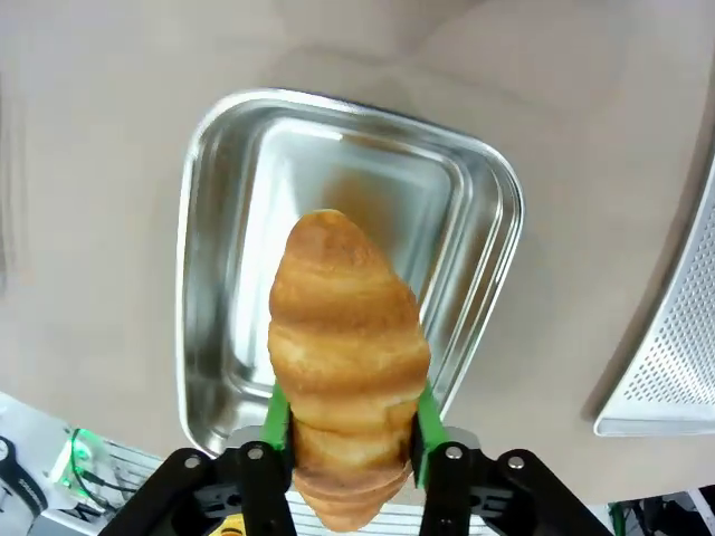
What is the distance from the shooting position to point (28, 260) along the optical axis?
0.690 ft

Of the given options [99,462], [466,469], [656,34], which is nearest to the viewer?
[466,469]

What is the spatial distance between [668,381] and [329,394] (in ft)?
0.984

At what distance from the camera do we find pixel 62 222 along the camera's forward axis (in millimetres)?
200

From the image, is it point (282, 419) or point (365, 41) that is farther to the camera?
point (365, 41)

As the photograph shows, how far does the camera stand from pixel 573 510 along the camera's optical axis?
72mm

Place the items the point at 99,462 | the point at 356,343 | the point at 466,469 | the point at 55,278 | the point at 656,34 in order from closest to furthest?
the point at 466,469, the point at 356,343, the point at 656,34, the point at 55,278, the point at 99,462

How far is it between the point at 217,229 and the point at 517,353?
18.8 cm

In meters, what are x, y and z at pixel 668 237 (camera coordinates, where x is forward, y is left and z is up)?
(0.202, -0.196, 0.024)

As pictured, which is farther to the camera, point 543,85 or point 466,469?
point 543,85

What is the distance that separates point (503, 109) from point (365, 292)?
0.413 feet

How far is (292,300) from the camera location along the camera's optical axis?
11.3 cm

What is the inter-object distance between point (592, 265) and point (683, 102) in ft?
0.388

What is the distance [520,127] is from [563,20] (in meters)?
0.064

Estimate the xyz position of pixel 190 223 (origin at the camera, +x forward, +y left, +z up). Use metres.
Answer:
(0.146, 0.065, 0.020)

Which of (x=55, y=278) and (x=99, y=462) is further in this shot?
(x=99, y=462)

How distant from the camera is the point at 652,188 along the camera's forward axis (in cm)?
18.9

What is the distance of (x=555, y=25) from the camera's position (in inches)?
6.12

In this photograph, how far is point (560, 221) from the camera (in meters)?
0.200

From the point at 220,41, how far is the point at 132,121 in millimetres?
62

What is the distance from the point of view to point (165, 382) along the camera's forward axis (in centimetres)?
24.9

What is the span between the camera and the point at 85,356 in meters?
0.242

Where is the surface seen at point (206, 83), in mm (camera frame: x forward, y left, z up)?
(171, 74, 93)
